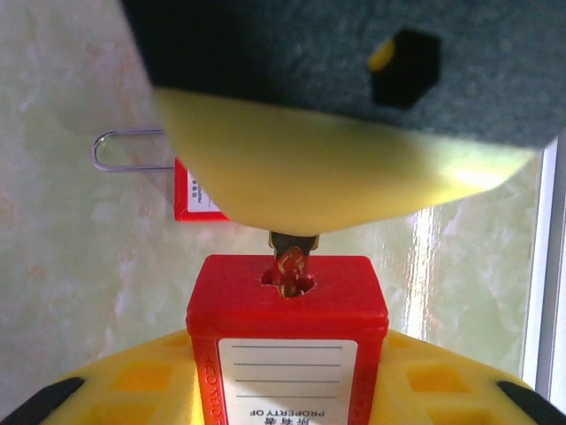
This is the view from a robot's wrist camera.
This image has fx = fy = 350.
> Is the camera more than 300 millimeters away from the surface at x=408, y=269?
no
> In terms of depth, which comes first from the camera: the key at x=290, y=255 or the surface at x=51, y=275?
the key at x=290, y=255
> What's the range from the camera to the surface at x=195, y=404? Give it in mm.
~63 millimeters
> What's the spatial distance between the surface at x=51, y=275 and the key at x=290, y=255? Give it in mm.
~214 millimeters
